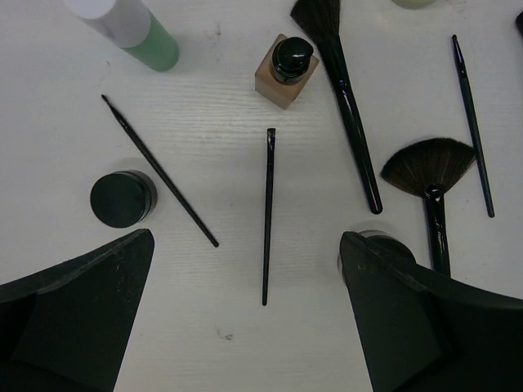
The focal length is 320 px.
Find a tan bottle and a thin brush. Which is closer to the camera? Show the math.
Tan bottle: pixel (289, 63), depth ≈ 17.7 cm
Thin brush: pixel (118, 116), depth ≈ 26.8 cm
Compare the depths: 17.7 < 26.8
Closer to the camera: tan bottle
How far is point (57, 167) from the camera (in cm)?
27.8
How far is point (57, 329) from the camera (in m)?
0.081
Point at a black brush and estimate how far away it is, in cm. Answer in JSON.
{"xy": [316, 16], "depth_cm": 24.5}
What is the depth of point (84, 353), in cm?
9.4
